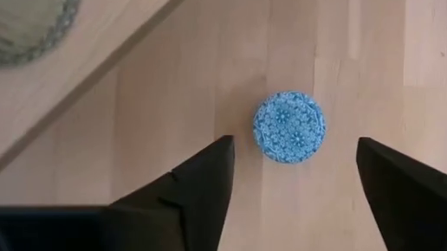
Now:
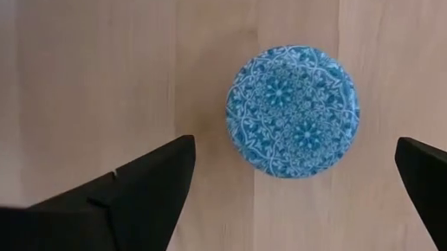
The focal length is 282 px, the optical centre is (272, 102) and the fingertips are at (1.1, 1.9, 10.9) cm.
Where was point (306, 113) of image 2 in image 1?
[296, 127]
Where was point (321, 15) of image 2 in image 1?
[304, 70]
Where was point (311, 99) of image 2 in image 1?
[299, 119]
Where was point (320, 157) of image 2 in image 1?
[304, 151]
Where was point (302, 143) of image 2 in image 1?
[295, 143]
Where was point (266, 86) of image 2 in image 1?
[276, 112]
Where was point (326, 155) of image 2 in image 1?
[307, 150]
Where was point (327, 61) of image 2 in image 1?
[308, 99]
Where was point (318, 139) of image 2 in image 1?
[303, 141]
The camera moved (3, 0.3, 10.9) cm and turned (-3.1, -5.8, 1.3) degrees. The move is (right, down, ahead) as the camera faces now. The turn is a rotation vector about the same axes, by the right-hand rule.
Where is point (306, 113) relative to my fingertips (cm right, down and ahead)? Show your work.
Match in image 1: (296, 127)
Lens distortion: small, but there's too little parallax to triangulate reliably
Depth by eye ≈ 12.8 cm
Right of the camera = (x - centre x) * depth / focal length = (306 - 272) * 12.8 / 282 = 1.5 cm
Down from the camera = (y - centre y) * depth / focal length = (113 - 102) * 12.8 / 282 = 0.5 cm
From the fingertips = (right, down, depth) - fingertips = (1.5, 0.5, 12.8) - (1.1, 1.9, 10.9) = (0.4, -1.4, 1.9) cm
If I closed now, would that point be between the fingertips? no
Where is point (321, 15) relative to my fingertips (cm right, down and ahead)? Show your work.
Match in image 1: (304, 70)
Lens distortion: small
With the camera's turn undone = (304, 70) rotated by (3.1, 5.8, -1.3) degrees = (333, 53)
Parallax in y = 53 - 15 = 38 px
Pixels from centre = 53 - 102 = -49 px
Depth = (focal length * move down - pixels from centre * move ahead) / parallax = (282 * 0.3 - (-49) * 10.9) / 38 = (84.6 - (-534.1)) / 38 = 618.7 / 38 = 16.3 cm
Right of the camera = (x - centre x) * depth / focal length = (321 - 272) * 16.3 / 282 = 2.8 cm
Down from the camera = (y - centre y) * depth / focal length = (15 - 102) * 16.3 / 282 = -5.0 cm
From the fingertips = (right, down, depth) - fingertips = (2.8, -5.0, 16.3) - (1.1, 1.9, 10.9) = (1.7, -6.9, 5.4) cm
If I closed now, would that point be between the fingertips? no
